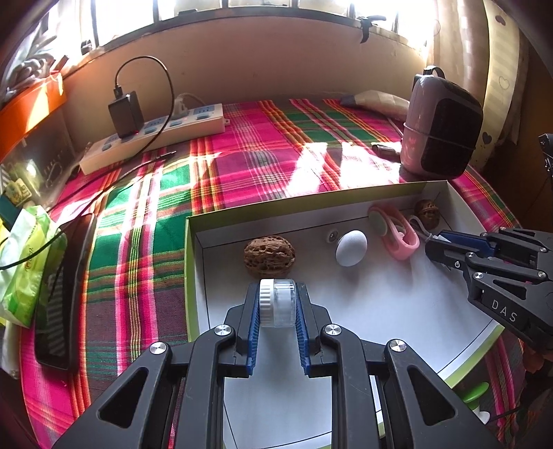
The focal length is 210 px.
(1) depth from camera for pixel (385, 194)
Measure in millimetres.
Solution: Approximately 156 millimetres.
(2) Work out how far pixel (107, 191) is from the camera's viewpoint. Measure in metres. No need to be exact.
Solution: Approximately 0.20 metres.
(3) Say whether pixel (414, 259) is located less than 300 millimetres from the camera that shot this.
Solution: Yes.
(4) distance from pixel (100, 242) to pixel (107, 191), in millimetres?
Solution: Approximately 87 millimetres.
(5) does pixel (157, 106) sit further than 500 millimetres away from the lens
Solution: No.
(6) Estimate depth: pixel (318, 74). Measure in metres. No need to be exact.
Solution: Approximately 0.37 metres.
